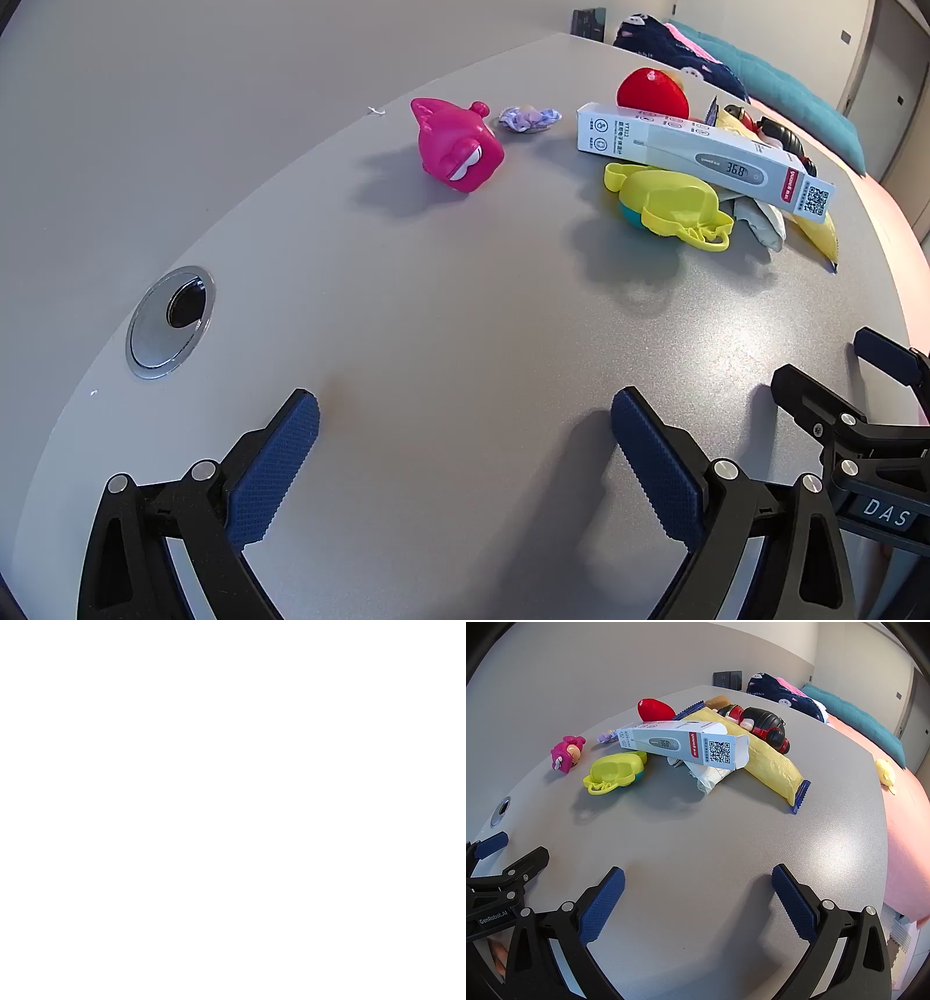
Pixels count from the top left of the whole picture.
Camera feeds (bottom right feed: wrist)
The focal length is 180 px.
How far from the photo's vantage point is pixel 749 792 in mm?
152

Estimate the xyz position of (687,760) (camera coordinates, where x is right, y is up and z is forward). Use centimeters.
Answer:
(-0.8, 4.6, 13.9)

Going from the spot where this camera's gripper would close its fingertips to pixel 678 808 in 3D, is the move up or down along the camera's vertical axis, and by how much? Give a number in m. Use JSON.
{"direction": "up", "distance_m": 0.044}

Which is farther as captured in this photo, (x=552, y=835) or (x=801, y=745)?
(x=801, y=745)

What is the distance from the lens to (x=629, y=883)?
0.105 meters

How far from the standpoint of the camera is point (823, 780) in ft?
0.544

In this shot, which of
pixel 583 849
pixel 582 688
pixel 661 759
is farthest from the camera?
pixel 582 688

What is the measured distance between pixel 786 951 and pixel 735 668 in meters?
0.738

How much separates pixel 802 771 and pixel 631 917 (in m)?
0.213

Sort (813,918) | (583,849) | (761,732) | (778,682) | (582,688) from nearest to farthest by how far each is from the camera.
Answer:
1. (813,918)
2. (583,849)
3. (761,732)
4. (582,688)
5. (778,682)

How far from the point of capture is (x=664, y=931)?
88mm

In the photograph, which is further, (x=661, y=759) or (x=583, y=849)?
(x=661, y=759)

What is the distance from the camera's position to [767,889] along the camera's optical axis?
102 mm

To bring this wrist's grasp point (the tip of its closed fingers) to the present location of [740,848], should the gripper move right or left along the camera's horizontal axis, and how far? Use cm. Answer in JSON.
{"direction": "right", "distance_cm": 2.9}

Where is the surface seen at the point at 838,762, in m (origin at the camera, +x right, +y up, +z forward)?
(0.210, 0.083, 0.193)

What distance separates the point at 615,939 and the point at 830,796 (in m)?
0.227

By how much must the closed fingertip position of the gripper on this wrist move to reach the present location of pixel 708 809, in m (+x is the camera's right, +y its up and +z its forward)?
(0.007, 0.043, 0.011)

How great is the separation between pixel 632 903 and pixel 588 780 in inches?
4.63

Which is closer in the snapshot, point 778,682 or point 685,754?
point 685,754

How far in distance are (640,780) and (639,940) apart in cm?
13.6

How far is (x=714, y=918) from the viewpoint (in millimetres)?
92

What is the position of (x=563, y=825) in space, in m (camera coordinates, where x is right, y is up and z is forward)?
(-0.126, -0.007, 0.132)

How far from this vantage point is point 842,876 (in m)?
0.101

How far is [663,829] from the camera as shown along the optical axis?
0.130 m

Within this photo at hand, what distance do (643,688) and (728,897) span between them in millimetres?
414

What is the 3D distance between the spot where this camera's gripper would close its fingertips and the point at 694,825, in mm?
31

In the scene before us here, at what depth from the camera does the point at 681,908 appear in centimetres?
9.7
